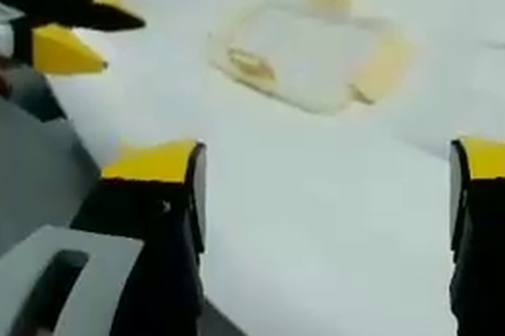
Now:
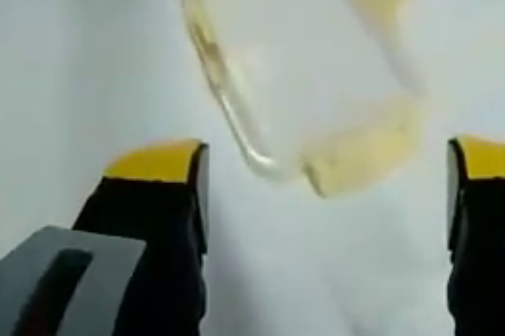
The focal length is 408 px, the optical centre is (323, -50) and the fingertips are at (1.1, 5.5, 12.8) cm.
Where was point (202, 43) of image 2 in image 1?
[249, 73]
